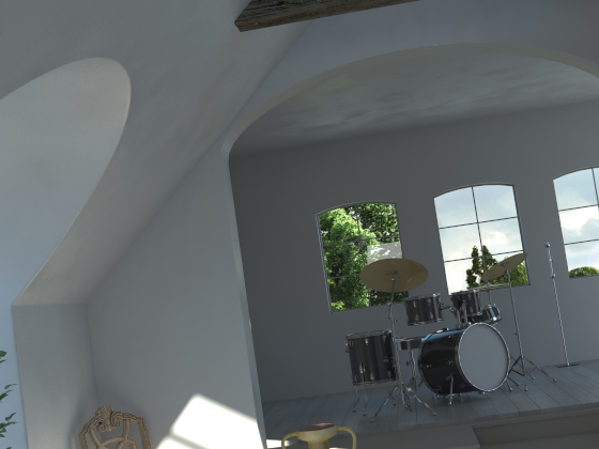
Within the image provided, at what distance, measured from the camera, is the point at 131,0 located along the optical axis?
3.76 meters

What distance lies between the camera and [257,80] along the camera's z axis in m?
6.01

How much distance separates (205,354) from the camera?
6.09 metres

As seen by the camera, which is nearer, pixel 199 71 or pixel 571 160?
pixel 199 71

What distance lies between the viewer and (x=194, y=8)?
171 inches

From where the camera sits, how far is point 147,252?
618cm

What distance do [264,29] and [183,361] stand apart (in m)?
2.19

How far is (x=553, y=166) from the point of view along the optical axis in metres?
11.0

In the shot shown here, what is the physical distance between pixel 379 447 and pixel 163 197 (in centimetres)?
253

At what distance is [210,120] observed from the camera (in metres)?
5.75

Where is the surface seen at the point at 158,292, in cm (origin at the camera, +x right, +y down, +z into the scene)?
(-92, 44, 616)

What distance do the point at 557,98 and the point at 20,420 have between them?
749 cm

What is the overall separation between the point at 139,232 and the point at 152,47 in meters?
2.09

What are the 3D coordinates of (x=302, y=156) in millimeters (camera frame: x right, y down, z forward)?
(31, -812, 11338)

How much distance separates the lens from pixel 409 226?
11.1m

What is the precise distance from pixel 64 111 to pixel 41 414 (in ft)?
5.79

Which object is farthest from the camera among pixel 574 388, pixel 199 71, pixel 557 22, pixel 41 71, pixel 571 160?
pixel 571 160

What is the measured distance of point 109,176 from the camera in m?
4.95

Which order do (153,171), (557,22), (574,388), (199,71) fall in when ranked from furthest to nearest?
(574,388) → (557,22) → (153,171) → (199,71)

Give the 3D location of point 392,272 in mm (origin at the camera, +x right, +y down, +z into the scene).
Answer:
(842, 433, 8651)

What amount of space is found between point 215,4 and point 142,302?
2.33 meters

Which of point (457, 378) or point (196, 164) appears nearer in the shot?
point (196, 164)
